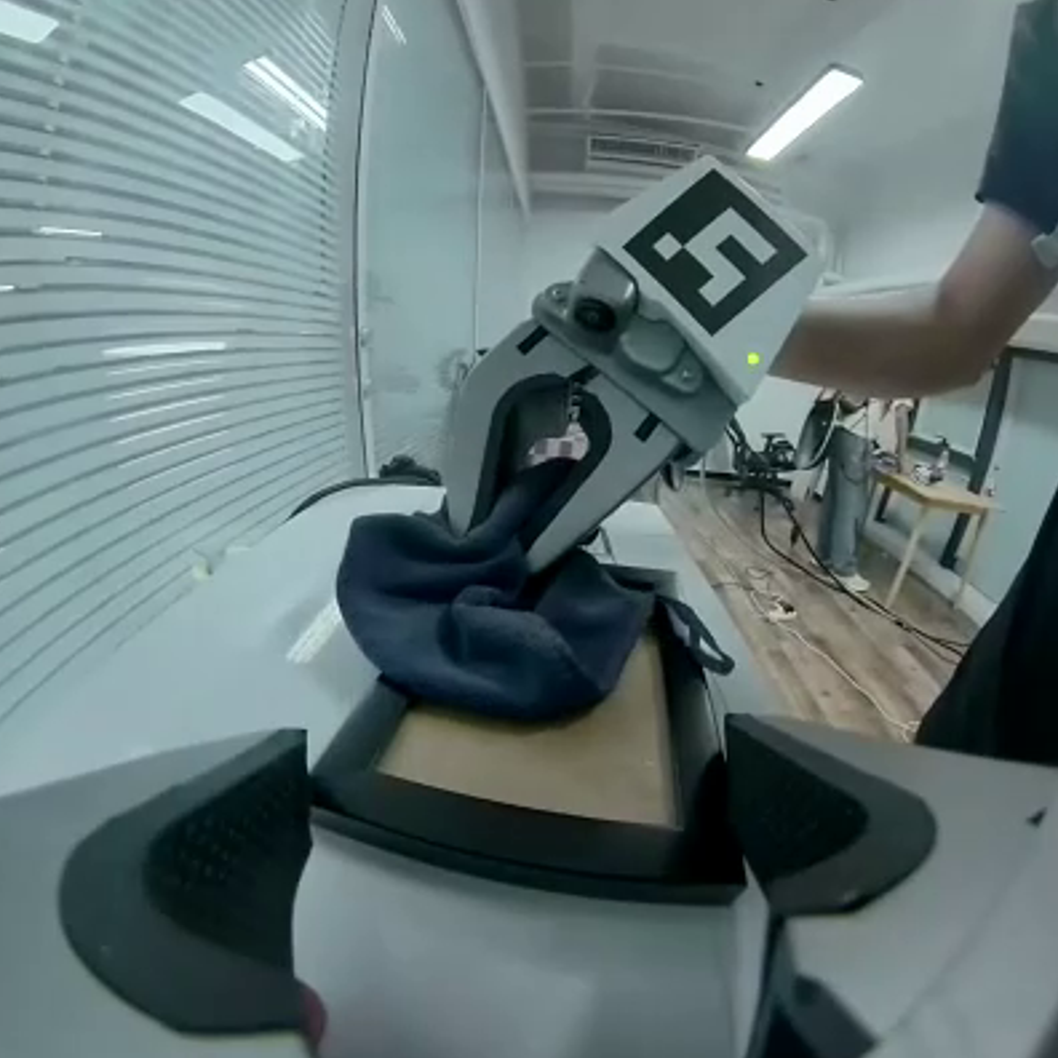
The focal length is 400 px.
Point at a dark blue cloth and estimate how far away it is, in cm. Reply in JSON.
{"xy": [492, 658], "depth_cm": 13.2}
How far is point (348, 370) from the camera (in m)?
0.648
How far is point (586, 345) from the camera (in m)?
0.167
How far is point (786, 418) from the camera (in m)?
2.900
